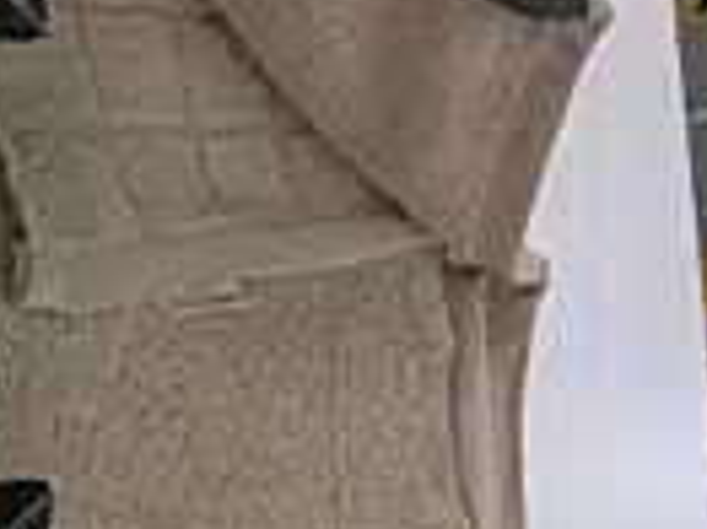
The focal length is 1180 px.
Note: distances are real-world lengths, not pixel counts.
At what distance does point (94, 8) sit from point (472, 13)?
9.1 centimetres

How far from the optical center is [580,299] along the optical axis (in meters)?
0.464

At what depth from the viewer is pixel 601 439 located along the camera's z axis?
0.450 meters

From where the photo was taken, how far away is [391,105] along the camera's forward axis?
0.313 meters

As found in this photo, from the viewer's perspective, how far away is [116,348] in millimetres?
274

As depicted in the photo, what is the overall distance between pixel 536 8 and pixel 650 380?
0.260m

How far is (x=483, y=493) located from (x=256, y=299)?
105 millimetres

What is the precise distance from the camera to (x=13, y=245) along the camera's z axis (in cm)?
25.8

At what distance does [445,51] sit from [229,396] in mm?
103

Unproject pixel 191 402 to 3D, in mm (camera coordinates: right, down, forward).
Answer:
(-38, 33, 287)

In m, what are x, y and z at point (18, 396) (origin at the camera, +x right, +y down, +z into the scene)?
(-0.068, 0.027, 0.252)

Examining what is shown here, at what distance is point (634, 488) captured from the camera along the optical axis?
461 mm

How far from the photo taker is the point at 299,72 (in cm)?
31.0

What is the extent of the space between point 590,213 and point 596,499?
123 mm

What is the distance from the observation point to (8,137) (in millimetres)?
257

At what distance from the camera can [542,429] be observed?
1.373 feet

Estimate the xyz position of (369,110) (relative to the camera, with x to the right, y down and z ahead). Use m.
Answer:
(0.005, -0.041, 0.315)
